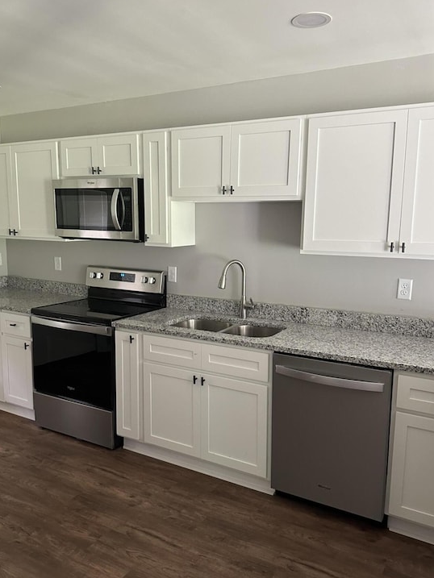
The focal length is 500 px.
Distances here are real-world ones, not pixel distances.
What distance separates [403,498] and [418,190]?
1.51m

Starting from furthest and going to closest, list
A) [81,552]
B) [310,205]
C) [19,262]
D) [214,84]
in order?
[19,262] > [214,84] > [310,205] > [81,552]

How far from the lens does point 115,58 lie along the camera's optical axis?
2756mm

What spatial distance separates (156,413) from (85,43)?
2118 mm

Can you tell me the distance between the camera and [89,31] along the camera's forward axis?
7.75 ft

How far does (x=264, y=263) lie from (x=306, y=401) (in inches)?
41.0

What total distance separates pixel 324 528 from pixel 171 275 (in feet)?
6.40

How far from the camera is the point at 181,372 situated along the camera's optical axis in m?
2.97

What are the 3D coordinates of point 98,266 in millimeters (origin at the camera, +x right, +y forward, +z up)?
(-947, 3994, 180)

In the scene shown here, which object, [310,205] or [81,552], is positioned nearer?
[81,552]

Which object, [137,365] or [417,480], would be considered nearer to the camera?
[417,480]

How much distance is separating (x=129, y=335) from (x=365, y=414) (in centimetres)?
150

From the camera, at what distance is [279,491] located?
9.19 feet

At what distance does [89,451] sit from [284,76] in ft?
8.88

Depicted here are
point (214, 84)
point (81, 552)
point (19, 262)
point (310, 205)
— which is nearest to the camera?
point (81, 552)

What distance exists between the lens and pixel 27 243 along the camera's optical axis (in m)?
4.47

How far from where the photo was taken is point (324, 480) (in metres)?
2.57

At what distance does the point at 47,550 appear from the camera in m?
2.33

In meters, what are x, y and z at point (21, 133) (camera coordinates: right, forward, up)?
(-1.70, 4.36, 1.35)

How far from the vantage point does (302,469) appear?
263 cm

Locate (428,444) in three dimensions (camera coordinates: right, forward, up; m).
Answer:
(0.98, 2.30, -0.72)

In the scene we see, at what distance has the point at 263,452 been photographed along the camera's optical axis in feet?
9.03

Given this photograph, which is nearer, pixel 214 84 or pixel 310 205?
pixel 310 205
